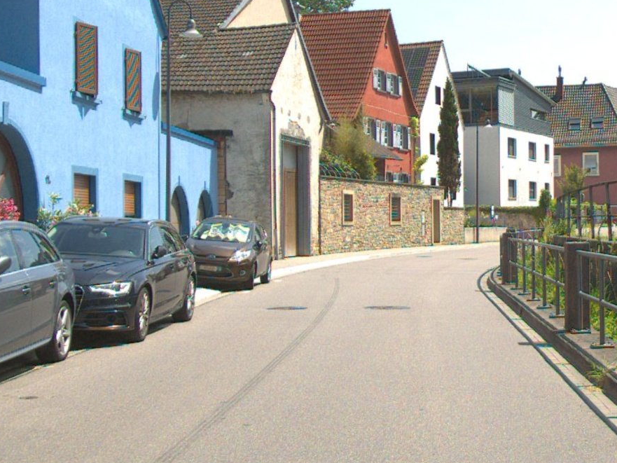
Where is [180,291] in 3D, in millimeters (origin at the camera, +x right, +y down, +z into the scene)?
(-1841, 837, 16868)

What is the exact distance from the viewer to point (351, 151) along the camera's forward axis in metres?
50.2

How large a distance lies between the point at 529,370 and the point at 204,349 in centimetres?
400

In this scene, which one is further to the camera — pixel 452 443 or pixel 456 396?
pixel 456 396

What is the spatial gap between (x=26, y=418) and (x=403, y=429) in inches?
114

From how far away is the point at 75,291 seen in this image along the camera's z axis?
13.3m

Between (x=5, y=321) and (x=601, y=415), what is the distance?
17.5 feet

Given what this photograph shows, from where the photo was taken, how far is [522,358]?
12777 millimetres

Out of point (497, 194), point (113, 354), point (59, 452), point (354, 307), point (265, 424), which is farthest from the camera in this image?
point (497, 194)

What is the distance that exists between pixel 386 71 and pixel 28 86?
3802 cm

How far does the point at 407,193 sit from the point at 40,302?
1692 inches

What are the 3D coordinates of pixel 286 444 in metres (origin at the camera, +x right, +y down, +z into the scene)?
(-0.15, 1.39, 7.88)

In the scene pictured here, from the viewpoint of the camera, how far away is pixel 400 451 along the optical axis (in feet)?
25.0

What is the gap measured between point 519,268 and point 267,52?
19720mm

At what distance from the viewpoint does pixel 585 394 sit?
9914 mm

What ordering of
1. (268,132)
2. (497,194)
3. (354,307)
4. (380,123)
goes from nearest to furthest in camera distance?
(354,307) → (268,132) → (380,123) → (497,194)

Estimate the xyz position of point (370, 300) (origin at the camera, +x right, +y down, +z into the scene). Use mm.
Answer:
(1213, 1285, 21985)

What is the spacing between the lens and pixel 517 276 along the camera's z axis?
23.4 m

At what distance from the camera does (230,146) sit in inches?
1543

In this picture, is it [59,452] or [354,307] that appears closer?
[59,452]

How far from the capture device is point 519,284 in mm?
23565

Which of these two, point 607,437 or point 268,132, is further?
point 268,132

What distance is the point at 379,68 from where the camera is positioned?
2269 inches
